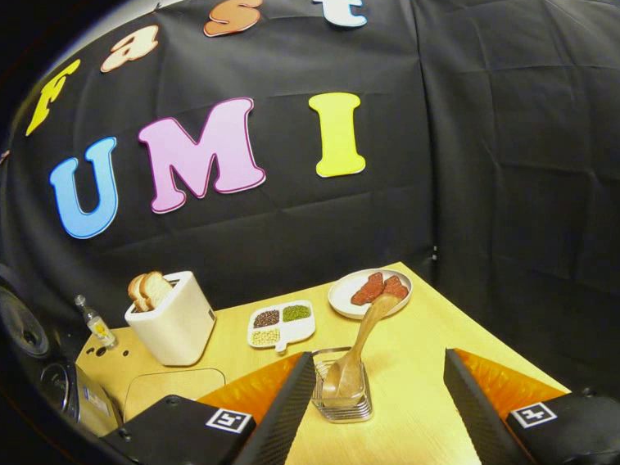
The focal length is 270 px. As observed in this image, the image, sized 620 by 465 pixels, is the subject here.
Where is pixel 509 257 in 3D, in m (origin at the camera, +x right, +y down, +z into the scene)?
(0.633, 0.090, 0.660)

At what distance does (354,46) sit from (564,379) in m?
1.60

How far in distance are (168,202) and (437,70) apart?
105.8 centimetres

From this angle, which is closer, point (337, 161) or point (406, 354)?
point (406, 354)

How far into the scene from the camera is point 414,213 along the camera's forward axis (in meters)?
0.91

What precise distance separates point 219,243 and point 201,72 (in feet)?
2.01

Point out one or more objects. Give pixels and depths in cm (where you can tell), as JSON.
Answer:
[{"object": "rice cooker", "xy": [20, 322]}, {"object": "wooden table", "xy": [423, 446]}, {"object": "clear chopstick holder", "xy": [343, 407]}, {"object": "small bottle", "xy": [93, 323]}, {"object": "wooden spoon", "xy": [366, 331], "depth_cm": 28.5}, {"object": "white toaster", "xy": [174, 324], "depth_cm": 45.5}]

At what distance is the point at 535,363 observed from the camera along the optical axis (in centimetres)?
56.6

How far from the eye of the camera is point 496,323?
0.73 meters

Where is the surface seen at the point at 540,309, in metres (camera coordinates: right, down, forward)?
(0.721, 0.289, 0.561)

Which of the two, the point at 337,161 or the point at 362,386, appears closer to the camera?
the point at 362,386

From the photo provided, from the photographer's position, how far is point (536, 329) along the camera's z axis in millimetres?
574

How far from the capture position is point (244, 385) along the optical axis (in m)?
0.10

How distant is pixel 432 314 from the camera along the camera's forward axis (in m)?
0.48

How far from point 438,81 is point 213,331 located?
1.18m

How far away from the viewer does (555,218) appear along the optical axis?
0.49 metres

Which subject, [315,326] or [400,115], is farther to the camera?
[400,115]

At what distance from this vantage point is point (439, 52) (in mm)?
695
